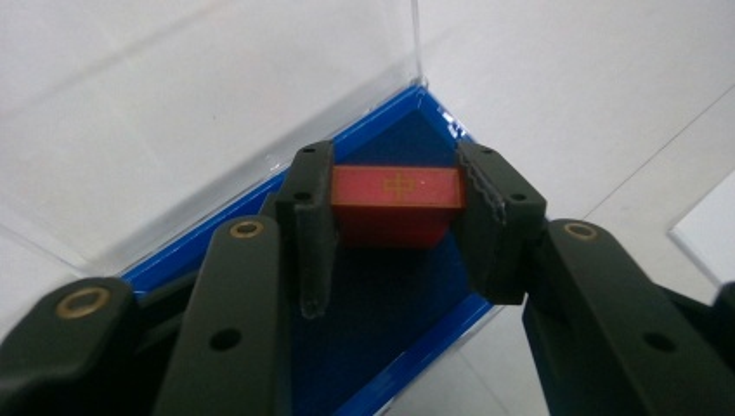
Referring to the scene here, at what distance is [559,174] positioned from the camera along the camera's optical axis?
161mm

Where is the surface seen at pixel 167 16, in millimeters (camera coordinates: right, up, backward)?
(-94, 90, -175)

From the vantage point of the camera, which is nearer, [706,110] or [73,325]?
[73,325]

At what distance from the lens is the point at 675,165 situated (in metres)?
0.165

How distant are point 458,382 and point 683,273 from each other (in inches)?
4.04

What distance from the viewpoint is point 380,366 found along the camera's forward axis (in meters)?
0.119

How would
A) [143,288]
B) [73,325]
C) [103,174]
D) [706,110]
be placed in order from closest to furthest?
1. [73,325]
2. [143,288]
3. [103,174]
4. [706,110]

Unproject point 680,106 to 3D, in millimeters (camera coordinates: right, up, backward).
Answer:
(147, 48, -176)

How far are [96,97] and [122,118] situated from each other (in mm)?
16

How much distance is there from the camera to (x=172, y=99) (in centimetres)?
16.1

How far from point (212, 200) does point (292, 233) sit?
0.273 feet

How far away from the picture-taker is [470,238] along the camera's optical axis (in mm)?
91

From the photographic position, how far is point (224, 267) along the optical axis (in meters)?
0.064

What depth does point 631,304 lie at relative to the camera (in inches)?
2.24

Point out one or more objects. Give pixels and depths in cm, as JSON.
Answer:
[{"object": "small red block", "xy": [396, 207], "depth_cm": 9.2}, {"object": "blue tray", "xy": [408, 300], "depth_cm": 12.6}]

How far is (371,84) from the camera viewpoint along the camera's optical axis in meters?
0.170

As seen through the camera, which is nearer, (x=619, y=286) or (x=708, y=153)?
(x=619, y=286)

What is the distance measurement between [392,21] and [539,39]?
73mm
